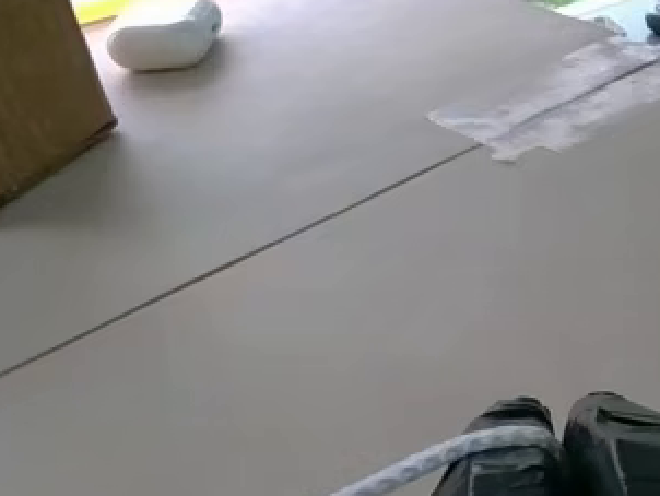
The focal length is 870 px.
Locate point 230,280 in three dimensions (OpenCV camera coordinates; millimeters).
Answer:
(-29, 10, 270)

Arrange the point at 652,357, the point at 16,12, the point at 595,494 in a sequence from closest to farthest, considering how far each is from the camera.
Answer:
the point at 595,494 < the point at 652,357 < the point at 16,12

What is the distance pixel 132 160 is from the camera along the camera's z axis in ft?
1.192

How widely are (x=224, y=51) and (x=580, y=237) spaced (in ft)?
0.884

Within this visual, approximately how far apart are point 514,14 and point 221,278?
23.2 centimetres

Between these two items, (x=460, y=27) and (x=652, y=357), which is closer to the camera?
(x=652, y=357)

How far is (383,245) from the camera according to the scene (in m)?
0.268

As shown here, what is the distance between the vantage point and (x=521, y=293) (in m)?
0.232

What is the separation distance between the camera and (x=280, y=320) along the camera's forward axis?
0.808ft

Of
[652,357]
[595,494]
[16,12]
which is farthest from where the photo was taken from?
[16,12]

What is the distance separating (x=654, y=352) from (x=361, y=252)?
10.0 centimetres

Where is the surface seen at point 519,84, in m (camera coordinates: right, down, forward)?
(0.078, -0.067, 0.355)

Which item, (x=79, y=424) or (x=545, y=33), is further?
(x=545, y=33)

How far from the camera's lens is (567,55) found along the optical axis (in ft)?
1.220

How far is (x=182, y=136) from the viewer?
0.379m

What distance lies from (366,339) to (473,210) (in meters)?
0.069

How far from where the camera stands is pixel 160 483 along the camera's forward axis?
200 mm

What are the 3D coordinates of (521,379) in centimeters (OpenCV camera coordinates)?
(4.6, 3.1, 20.2)

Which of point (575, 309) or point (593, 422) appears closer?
point (593, 422)

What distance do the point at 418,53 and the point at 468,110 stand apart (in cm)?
7.6

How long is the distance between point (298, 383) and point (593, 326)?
0.076 m

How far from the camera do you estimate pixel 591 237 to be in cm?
24.9

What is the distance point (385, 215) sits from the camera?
28.4 centimetres
